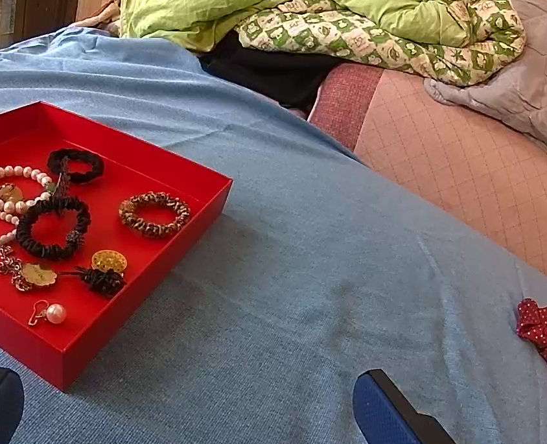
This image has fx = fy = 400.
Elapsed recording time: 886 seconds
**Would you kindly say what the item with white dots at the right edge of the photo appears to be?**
It appears to be a piece of red fabric, perhaps a bow or a scrunchie.

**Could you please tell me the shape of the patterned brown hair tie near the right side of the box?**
It is shaped like a ring.

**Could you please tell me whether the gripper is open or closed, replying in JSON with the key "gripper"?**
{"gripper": "open"}

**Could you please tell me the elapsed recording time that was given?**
886 seconds

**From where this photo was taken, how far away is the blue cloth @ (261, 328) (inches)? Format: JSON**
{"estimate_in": 10.5}

